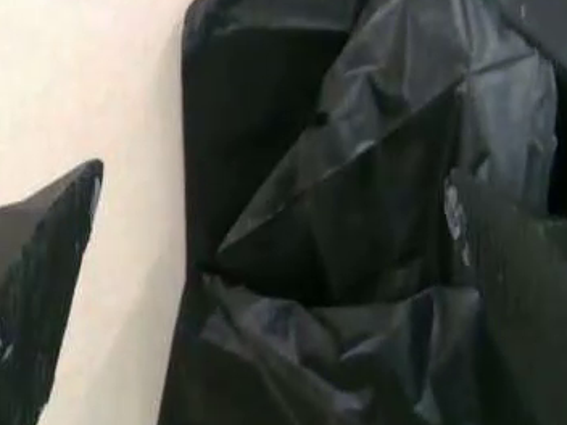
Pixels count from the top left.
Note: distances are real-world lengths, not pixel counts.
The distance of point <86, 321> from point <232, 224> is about 9.2 centimetres.
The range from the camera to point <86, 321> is 28.1 centimetres.
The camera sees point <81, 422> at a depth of 29.7 centimetres.
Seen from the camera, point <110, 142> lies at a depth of 25.7 centimetres.
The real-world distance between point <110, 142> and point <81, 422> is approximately 12.9 centimetres.
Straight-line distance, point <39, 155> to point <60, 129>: 1.5 centimetres.
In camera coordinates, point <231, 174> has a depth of 26.3 centimetres.
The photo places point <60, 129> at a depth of 24.7 centimetres.
